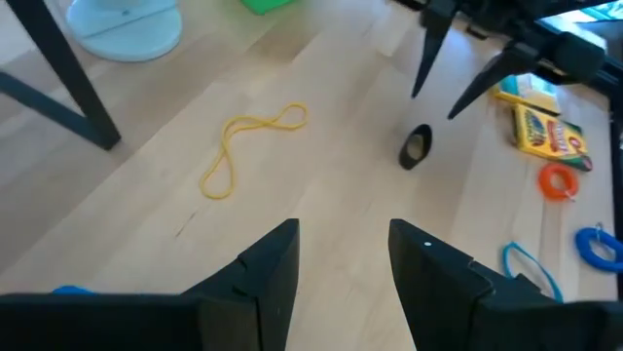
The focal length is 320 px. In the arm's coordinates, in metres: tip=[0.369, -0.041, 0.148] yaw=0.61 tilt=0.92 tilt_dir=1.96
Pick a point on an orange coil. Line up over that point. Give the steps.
Orange coil: pixel (557, 194)
Where the gripper would land: (273, 305)
Gap right in the image ~ 0.317 m
Gap up in the image ~ 0.126 m
Image right, in the arm's axes = (cos(yaw), sin(yaw)) = (cos(0.61), sin(0.61)) = (0.820, 0.573)
Image up, in the arm's axes = (-sin(yaw), cos(yaw)) = (-0.573, 0.820)
Move = gap right * image right + gap up * image up = 0.317 * (0.820, 0.573) + 0.126 * (-0.573, 0.820) = (0.188, 0.285) m
Goal = tip + move = (0.369, -0.041) + (0.188, 0.285) = (0.557, 0.244) m
Length of the move = sqrt(0.188**2 + 0.285**2) = 0.341 m
Already lined up (within 0.02 m)? 0.341 >= 0.02, so no
